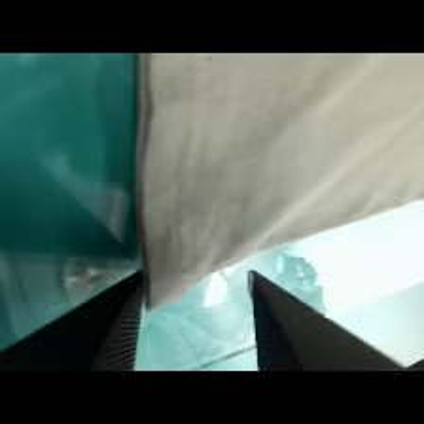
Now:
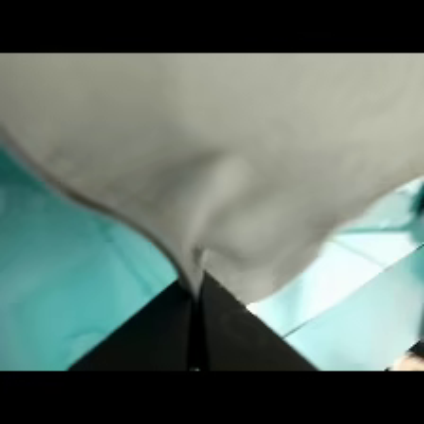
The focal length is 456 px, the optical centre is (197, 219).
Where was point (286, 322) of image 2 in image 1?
[397, 277]
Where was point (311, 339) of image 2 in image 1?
[405, 304]
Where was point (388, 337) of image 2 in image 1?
out of view
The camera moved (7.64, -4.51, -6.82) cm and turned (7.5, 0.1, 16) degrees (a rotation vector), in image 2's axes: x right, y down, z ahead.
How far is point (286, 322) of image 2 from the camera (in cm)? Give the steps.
Same point in image 1: (397, 277)
Lens distortion: small
Corrected for the turn = (397, 277) rotated by (-7.5, -0.1, -16) degrees = (416, 279)
Shift in x = 416 - 286 = 130 px
Pixels from centre = 416 - 197 = 219 px
Depth = (focal length × move right - pixels from centre × move ahead) / shift = (456 × 7.64 - 219 × (-6.82)) / 130 = (3483.84 - (-1493.58)) / 130 = 4977.42 / 130 = 38.3 cm
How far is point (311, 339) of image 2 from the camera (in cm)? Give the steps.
Same point in image 1: (405, 304)
Lens distortion: small
Corrected for the turn = (405, 304) rotated by (-7.5, -0.1, -16) degrees = (433, 304)
Shift in x = 433 - 311 = 122 px
Pixels from centre = 433 - 197 = 236 px
Depth = (focal length × move right - pixels from centre × move ahead) / shift = (456 × 7.64 - 236 × (-6.82)) / 122 = (3483.84 - (-1609.52)) / 122 = 5093.36 / 122 = 41.7 cm
